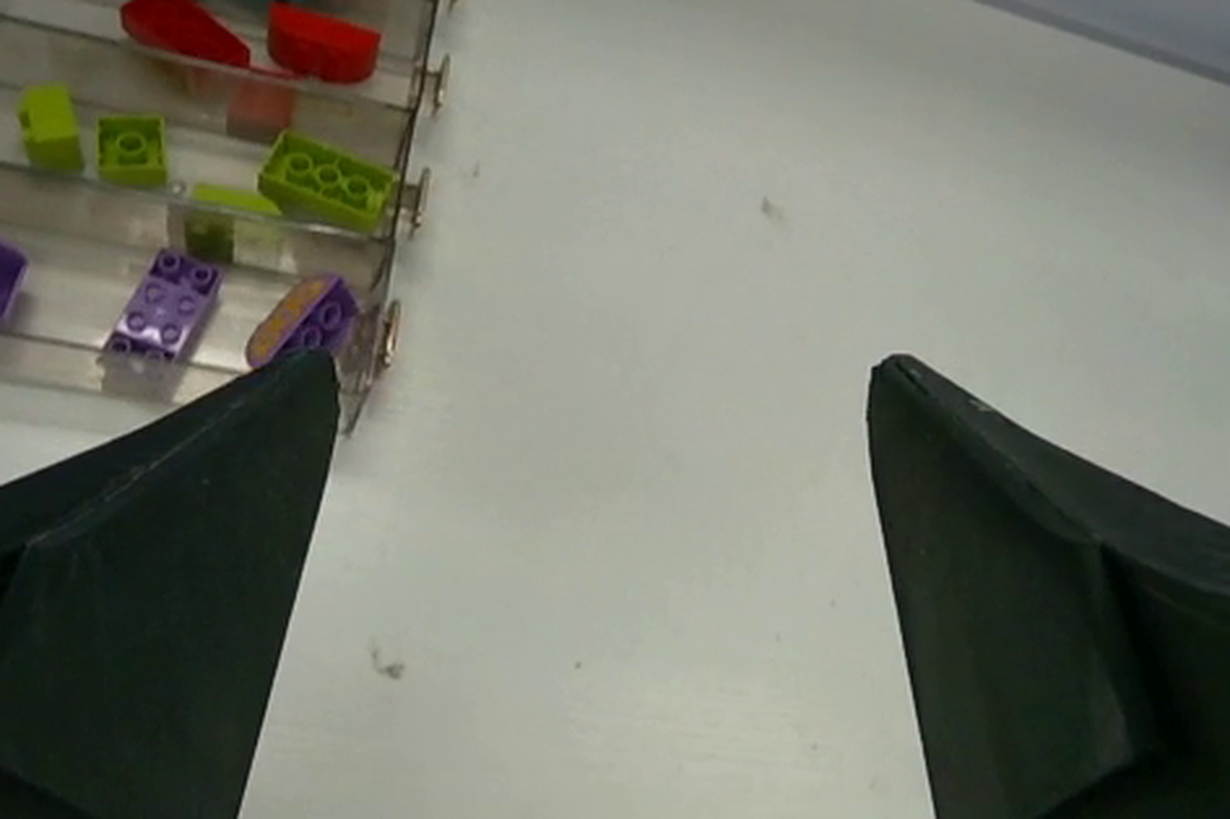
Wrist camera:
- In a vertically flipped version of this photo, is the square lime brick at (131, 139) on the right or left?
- Left.
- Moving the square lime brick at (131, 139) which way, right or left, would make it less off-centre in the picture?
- Right.
